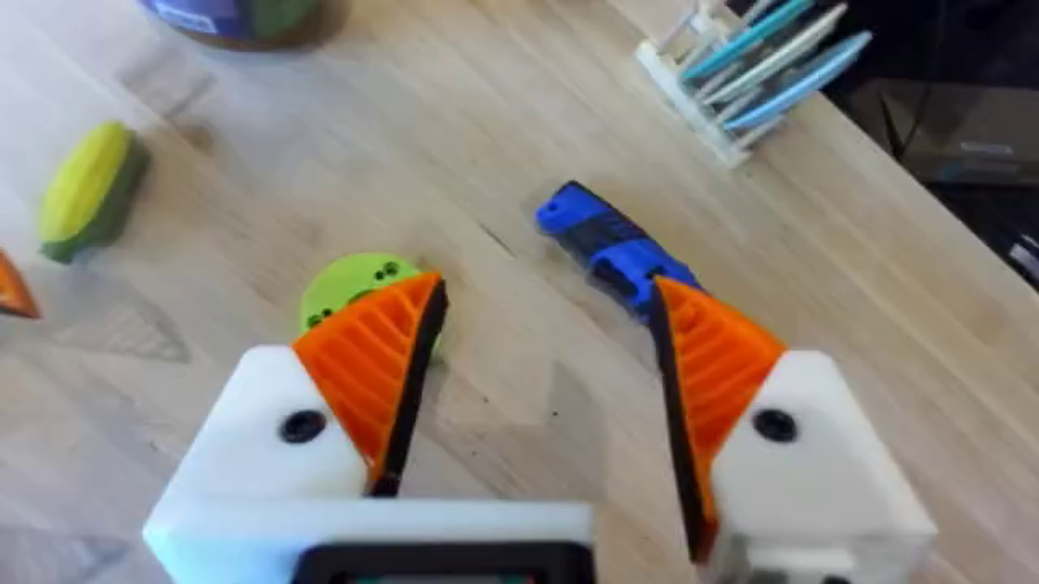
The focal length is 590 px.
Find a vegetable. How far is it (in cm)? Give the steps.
Pixel: (85, 192)
Endpoints: (58, 259), (125, 126)
Span in pixels = √((125 - 58)² + (259 - 126)²) = 149 px
Physical span ≈ 8.8 cm
Depth = focal length · physical span / span in pixels = 590 · 8.8 / 149 = 34.8 cm
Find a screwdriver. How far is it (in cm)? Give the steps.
Pixel: (604, 244)
Endpoints: (593, 279), (638, 226)
Span in pixels = √((638 - 593)² + (279 - 226)²) = 70 px
Physical span ≈ 4.9 cm
Depth = focal length · physical span / span in pixels = 590 · 4.9 / 70 = 41.3 cm
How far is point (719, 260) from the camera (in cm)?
47.1
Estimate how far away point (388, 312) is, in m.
0.179
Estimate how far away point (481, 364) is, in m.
0.405
